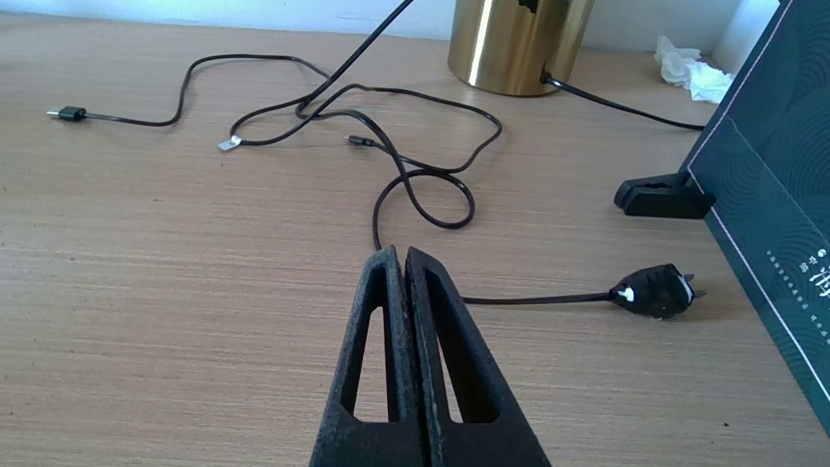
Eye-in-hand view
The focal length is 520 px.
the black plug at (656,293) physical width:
3 cm
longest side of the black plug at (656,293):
5 cm
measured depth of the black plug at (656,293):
32 cm
